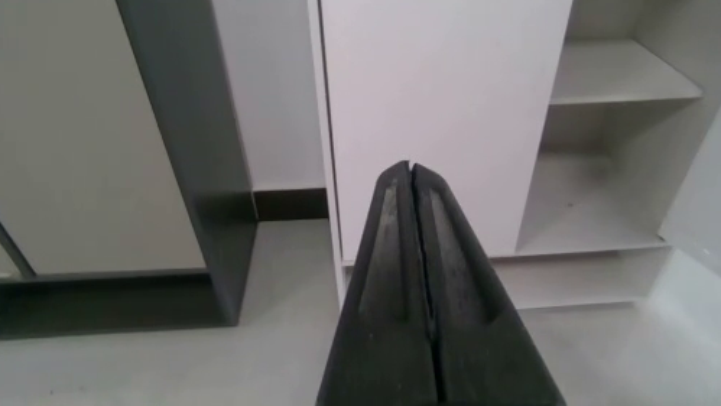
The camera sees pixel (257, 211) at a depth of 35.2 inches.
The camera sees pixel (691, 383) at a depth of 24.5 inches.
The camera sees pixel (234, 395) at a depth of 25.0 inches.
